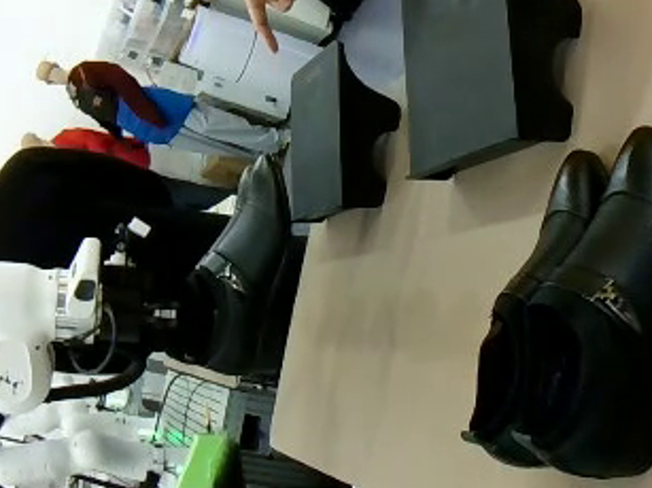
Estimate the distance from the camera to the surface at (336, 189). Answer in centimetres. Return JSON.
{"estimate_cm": 106.9}

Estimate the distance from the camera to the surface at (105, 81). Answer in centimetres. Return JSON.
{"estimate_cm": 478.2}

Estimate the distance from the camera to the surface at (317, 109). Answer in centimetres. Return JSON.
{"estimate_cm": 114.6}

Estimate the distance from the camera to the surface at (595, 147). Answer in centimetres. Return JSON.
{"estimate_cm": 66.0}

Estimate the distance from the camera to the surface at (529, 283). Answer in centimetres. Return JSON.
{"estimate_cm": 57.2}

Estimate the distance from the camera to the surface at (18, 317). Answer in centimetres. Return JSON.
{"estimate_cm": 84.1}

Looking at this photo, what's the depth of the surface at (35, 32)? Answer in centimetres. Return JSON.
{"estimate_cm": 547.9}

